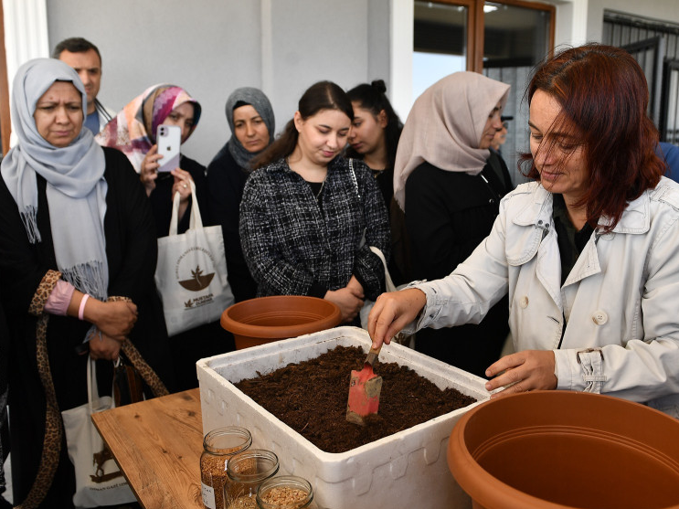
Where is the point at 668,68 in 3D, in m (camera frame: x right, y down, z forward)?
(3.28, -1.86, 5.87)

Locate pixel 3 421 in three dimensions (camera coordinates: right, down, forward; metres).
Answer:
(-0.95, 0.47, 1.75)

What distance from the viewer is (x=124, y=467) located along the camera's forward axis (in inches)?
47.4

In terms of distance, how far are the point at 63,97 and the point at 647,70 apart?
5025 millimetres

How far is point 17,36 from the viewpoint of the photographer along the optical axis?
274cm

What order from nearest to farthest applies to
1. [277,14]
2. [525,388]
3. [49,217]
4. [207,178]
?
[525,388]
[49,217]
[207,178]
[277,14]

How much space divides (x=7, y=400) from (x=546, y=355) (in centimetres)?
171

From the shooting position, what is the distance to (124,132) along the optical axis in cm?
245

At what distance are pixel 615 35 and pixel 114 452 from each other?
575cm

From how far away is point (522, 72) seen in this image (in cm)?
495

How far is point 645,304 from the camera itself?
1098mm

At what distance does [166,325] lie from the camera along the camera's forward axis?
7.24ft

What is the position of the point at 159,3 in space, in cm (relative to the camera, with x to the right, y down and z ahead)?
(-92, -129, 309)

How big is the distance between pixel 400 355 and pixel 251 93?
5.72ft

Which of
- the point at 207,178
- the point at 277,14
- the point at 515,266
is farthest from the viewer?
the point at 277,14

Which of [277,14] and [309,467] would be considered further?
[277,14]

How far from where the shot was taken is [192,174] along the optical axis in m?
2.48

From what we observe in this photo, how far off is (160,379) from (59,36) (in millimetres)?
1798

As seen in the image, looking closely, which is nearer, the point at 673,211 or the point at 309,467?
the point at 309,467

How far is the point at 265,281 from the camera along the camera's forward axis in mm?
2026

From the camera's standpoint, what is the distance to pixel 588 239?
1222mm

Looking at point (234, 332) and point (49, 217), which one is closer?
point (234, 332)

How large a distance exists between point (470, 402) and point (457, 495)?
164mm
